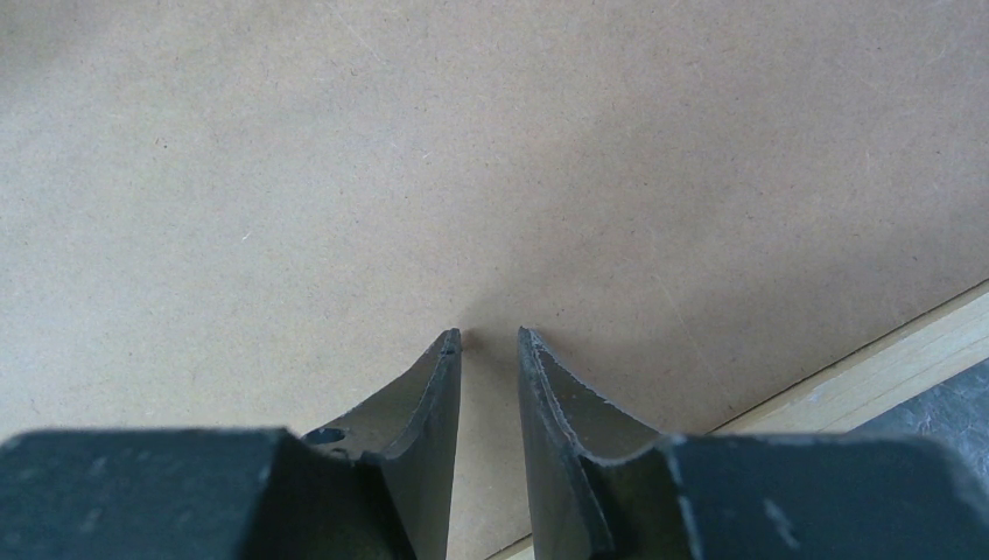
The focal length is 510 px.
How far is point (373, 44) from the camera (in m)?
0.153
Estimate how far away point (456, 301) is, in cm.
15.6
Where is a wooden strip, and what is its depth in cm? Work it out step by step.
Location: (935, 347)
Opposite edges: (850, 354), (881, 412)
Size in pixels = √((881 − 850)² + (412 − 354)²) = 66 px
True size ≈ 1.7 cm
Distance from the camera = focal length × true size ÷ size in pixels = 510 × 1.7 ÷ 66 = 13.1 cm
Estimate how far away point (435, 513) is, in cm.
8.7
